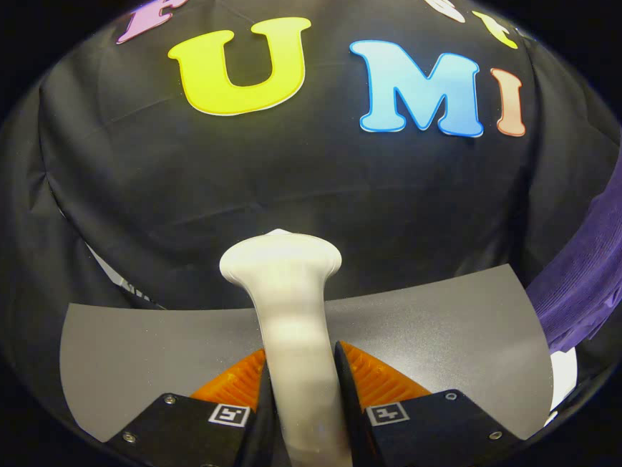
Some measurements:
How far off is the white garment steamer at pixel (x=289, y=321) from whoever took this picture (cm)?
12.1 cm
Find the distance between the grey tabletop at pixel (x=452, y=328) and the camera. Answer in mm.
161 mm
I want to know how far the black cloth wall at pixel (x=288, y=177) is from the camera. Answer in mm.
560 mm
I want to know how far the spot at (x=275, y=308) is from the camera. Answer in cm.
12.6 cm
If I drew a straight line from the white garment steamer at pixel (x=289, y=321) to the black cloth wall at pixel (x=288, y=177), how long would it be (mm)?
490 mm
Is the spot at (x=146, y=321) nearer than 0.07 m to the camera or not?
No
